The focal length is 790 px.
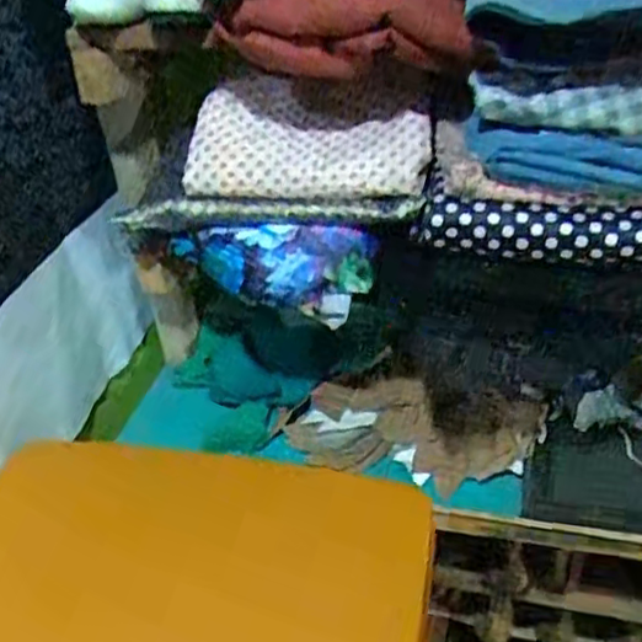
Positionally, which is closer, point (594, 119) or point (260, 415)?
point (594, 119)

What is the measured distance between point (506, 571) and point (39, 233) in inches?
27.70

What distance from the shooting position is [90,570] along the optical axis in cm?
83.2

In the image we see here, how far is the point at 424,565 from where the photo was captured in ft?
2.665

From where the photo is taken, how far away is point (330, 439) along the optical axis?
95.7 centimetres

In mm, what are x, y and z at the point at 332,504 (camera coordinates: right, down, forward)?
(11, 185, 797)

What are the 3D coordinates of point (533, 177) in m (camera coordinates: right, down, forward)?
(0.182, -0.123, 0.685)

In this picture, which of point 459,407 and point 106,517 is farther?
point 459,407

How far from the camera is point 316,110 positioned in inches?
32.05

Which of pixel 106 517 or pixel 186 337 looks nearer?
pixel 106 517

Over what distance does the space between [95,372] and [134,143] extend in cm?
31.5

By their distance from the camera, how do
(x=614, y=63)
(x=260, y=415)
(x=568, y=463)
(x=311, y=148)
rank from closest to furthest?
(x=614, y=63) < (x=311, y=148) < (x=568, y=463) < (x=260, y=415)

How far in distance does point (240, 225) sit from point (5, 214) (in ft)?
0.841

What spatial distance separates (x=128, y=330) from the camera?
108.1cm

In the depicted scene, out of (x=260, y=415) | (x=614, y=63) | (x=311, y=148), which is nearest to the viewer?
(x=614, y=63)

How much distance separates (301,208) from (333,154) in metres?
0.062

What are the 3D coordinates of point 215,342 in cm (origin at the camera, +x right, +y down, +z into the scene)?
(-14.7, 3.0, 109.6)

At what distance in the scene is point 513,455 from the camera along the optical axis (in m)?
0.899

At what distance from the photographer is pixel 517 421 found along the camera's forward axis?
956 mm

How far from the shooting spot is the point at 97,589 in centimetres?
83.3

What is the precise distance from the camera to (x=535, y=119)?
0.664 meters

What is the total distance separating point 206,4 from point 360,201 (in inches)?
9.14

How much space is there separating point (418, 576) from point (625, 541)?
222 millimetres
